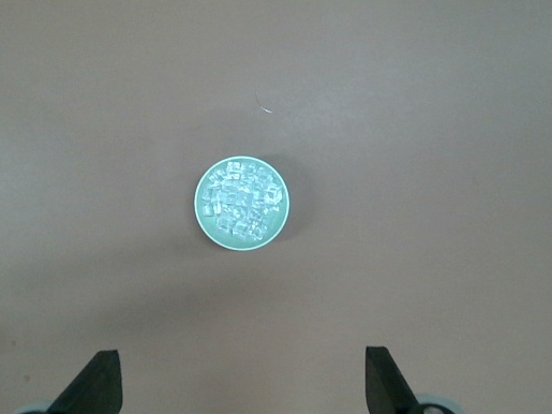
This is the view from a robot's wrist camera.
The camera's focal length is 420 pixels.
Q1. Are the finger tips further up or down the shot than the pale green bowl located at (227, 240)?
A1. Down.

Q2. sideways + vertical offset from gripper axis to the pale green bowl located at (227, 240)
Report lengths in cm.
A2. 4.8cm left and 4.3cm down.

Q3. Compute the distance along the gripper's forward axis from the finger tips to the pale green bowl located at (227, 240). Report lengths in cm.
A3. 43.3cm.

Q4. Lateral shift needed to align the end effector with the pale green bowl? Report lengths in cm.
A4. 4.8cm left.

